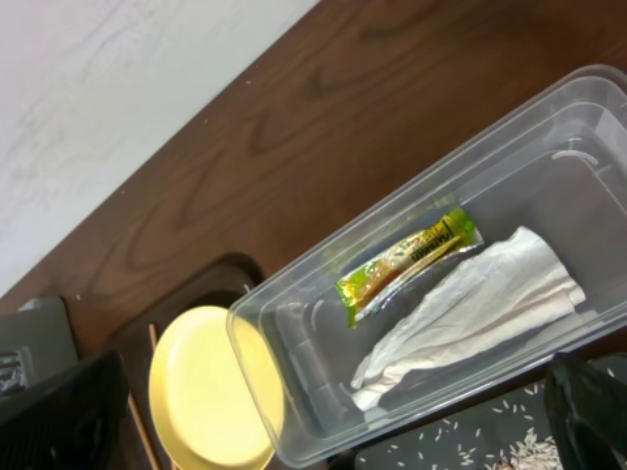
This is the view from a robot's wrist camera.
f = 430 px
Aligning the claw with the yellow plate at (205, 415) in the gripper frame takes 14 cm left and 31 cm down.
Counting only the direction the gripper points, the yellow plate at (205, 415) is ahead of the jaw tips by 27 cm.
